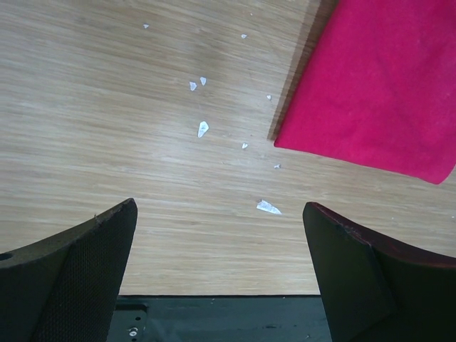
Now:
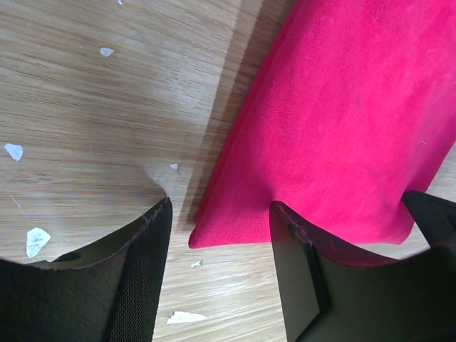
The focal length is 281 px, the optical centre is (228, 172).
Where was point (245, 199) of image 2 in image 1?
[307, 116]
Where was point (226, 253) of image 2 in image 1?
[296, 163]
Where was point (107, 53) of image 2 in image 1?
[244, 36]
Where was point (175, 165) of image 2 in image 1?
[269, 96]
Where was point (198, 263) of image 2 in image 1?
[278, 166]
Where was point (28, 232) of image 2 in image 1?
[200, 123]
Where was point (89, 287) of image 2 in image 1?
on the gripper
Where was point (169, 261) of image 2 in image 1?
[262, 158]
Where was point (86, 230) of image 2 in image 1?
[224, 127]
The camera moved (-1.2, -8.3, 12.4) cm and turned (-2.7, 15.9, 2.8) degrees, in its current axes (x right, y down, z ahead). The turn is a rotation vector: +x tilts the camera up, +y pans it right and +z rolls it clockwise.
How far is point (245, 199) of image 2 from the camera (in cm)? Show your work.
In image 1: (307, 116)
Lens distortion: small
With the camera's turn undone = (307, 116) rotated by (2.7, -15.9, -2.8) degrees = (224, 102)
Disparity in y = 102 - 199 = -97 px
Pixels from centre = 102 - 172 = -70 px
Depth = (focal length × move down - pixels from centre × move ahead) / disparity = (281 × (-8.3) - (-70) × 12.4) / (-97) = (-2332.3 - (-868)) / (-97) = -1464.3 / (-97) = 15.1 cm
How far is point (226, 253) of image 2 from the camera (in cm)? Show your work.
In image 1: (296, 163)
Lens distortion: small
With the camera's turn undone = (296, 163) rotated by (2.7, -15.9, -2.8) degrees = (216, 149)
Disparity in y = 149 - 253 = -104 px
Pixels from centre = 149 - 172 = -23 px
Depth = (focal length × move down - pixels from centre × move ahead) / disparity = (281 × (-8.3) - (-23) × 12.4) / (-104) = (-2332.3 - (-285.2)) / (-104) = -2047.1 / (-104) = 19.7 cm
